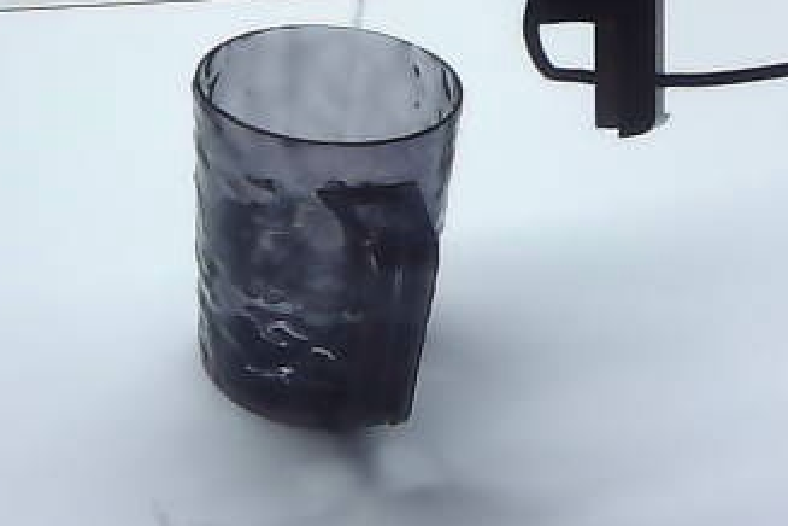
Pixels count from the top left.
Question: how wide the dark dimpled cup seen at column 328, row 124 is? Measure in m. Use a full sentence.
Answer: A gripper closing on the dark dimpled cup seen at column 328, row 124 needs an opening of about 0.07m.

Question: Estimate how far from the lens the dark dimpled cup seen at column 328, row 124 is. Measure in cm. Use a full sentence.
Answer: The depth of the dark dimpled cup seen at column 328, row 124 is 35cm.

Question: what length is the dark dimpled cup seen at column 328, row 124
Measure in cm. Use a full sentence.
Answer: The longest side of the dark dimpled cup seen at column 328, row 124 is approximately 12cm.

